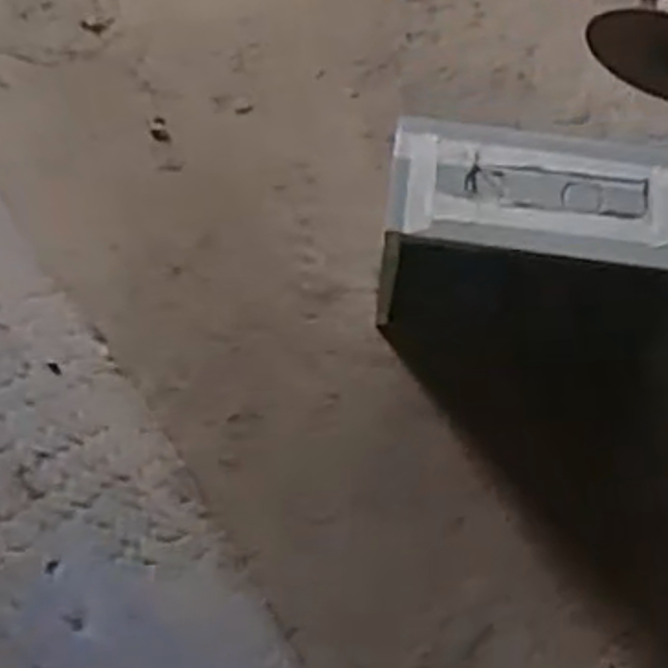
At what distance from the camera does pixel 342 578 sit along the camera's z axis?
93.0 cm

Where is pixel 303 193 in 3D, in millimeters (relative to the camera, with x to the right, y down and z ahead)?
(-28, -128, 1020)

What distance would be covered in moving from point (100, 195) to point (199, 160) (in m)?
0.095

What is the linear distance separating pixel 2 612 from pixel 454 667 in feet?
1.320

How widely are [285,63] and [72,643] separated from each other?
0.574m

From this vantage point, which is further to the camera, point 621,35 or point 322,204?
point 322,204

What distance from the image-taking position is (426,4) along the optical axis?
1.050 m

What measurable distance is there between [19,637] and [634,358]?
56.0 centimetres

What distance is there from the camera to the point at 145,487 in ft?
2.929

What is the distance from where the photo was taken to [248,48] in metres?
1.042

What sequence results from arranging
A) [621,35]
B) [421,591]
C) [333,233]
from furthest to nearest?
[333,233], [421,591], [621,35]

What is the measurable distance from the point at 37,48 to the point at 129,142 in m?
0.129

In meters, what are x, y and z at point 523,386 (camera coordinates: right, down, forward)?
(0.163, 0.045, 0.965)

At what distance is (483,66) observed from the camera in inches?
41.00

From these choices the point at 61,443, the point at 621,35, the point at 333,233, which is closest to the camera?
the point at 621,35

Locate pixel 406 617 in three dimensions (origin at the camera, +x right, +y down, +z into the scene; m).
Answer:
(0.058, 0.228, 0.918)

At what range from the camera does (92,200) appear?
1.002m

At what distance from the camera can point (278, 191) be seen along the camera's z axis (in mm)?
1019

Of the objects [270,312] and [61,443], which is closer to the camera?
[61,443]

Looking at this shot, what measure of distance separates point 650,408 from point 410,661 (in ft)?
0.948

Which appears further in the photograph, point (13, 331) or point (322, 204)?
point (322, 204)

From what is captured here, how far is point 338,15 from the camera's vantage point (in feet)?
3.443

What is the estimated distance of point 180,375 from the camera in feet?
3.209
